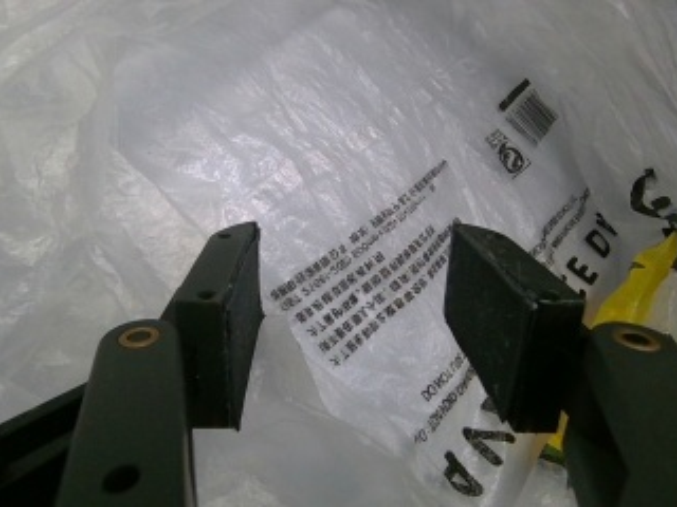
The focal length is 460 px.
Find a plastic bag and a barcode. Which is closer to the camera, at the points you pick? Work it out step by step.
Plastic bag: at (89, 129), depth ≈ 13.4 cm
Barcode: at (532, 117), depth ≈ 22.3 cm
Comparison: 13.4 < 22.3
Answer: plastic bag
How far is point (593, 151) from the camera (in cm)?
21.0
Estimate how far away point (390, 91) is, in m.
0.190
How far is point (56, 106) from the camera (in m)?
0.133
